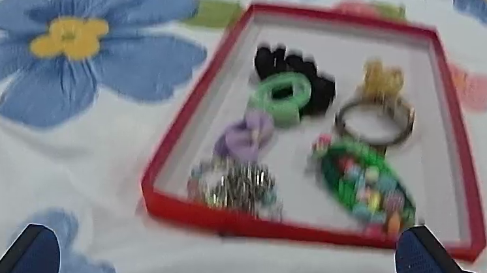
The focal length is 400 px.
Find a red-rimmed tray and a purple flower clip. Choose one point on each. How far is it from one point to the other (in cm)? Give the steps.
Red-rimmed tray: at (433, 163), depth ≈ 28.1 cm
Purple flower clip: at (244, 137), depth ≈ 29.1 cm
Gap in the image plane ≈ 14.8 cm
Depth gap = 29.1 − 28.1 = 1.0 cm
Total distance = √(gap in the image plane² + depth gap²) = √(14.8² + 1.0²) = 14.8 cm
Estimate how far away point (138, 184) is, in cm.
26.4
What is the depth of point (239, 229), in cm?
22.5
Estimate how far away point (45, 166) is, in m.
0.260
